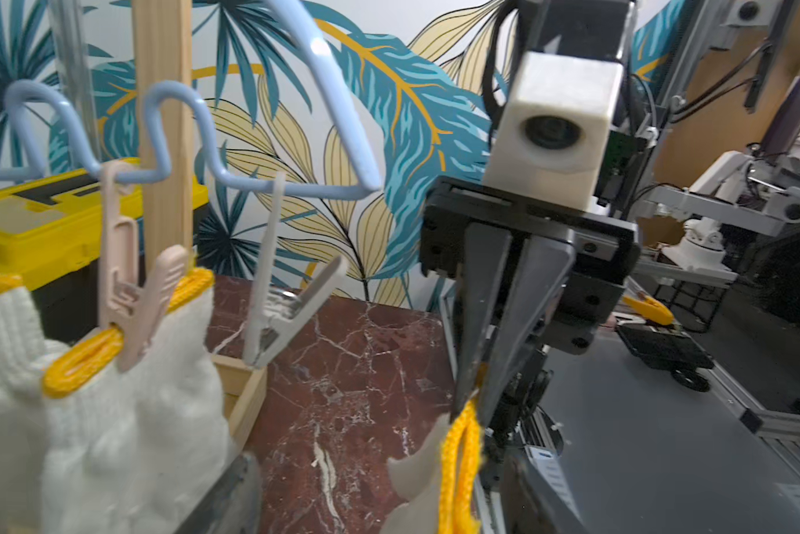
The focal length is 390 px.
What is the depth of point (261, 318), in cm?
15.4
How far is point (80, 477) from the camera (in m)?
0.158
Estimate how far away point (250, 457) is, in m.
0.094
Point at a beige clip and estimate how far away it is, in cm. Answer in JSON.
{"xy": [133, 307], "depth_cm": 15.2}
